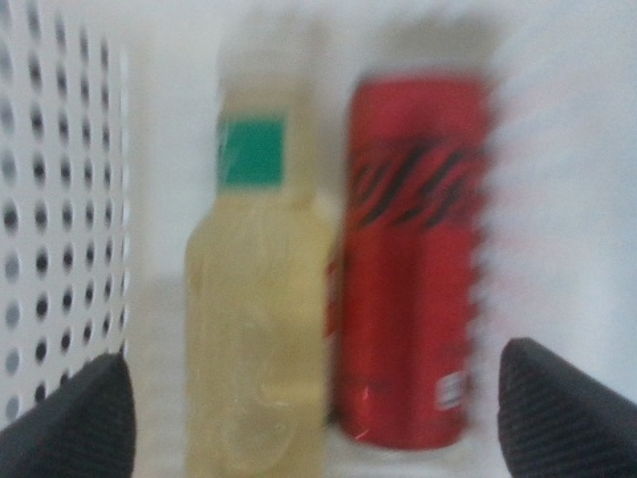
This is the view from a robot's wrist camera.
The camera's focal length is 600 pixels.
> The red soda can — left of the gripper or not?
[a] No
[b] Yes
[a] No
> How far forward until the jaws are level with the red soda can?
[a] 104 millimetres
[b] 72 millimetres
[a] 104 millimetres
